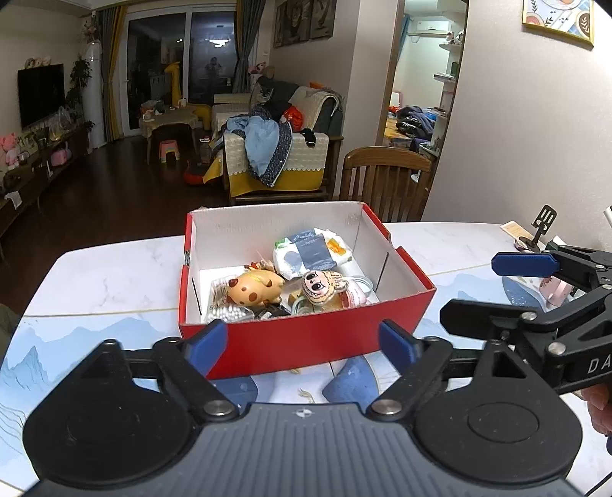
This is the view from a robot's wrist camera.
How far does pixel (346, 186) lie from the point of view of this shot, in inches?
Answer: 42.4
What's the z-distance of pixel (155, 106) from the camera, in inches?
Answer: 115.9
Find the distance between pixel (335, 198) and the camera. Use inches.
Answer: 87.4
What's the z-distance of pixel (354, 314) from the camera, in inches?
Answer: 11.0
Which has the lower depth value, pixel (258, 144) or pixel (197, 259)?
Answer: pixel (197, 259)
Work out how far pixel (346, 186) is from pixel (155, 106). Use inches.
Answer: 126.4
